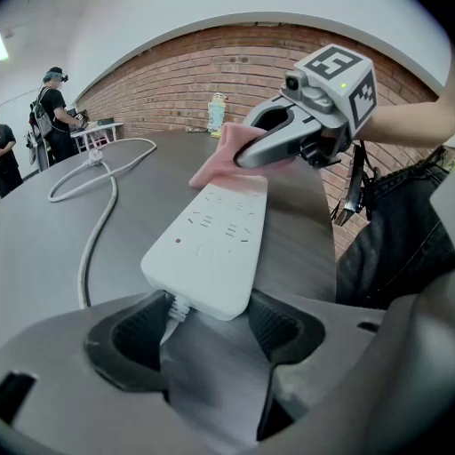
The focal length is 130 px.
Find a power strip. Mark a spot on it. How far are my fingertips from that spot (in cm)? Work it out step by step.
Where the fingertips would meet: pixel (217, 287), depth ≈ 11.0 cm
Power strip: pixel (211, 235), depth ≈ 12.0 cm
Forward = object depth - fingertip depth = 12.0 - 11.0 = 1.0 cm
Right of the fingertips ≈ -0.5 cm
Down from the fingertips ≈ -4.4 cm
Distance = √(forward² + right² + down²) = √(1.0² + (-0.5)² + (-4.4)²) = 4.5 cm
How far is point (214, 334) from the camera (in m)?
0.088
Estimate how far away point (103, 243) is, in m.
0.133
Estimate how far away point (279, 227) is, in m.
0.178
